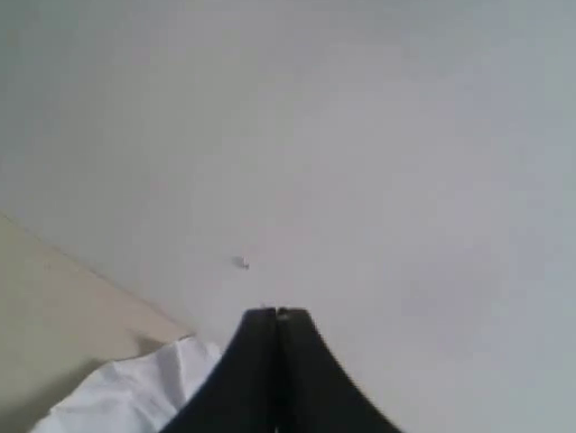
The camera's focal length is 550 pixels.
1. Find the depth of pixel [347, 175]. Report lengths in metres. No need to be exact. Reply in plain English.
Close to 0.67 m.
2. Is the camera more than 0.2 m away from pixel [282, 377]?
no
3. Need depth of pixel [103, 230] from the camera. Report lengths in metres. No need to be exact. Reply in plain English.
Estimated at 0.68 m.
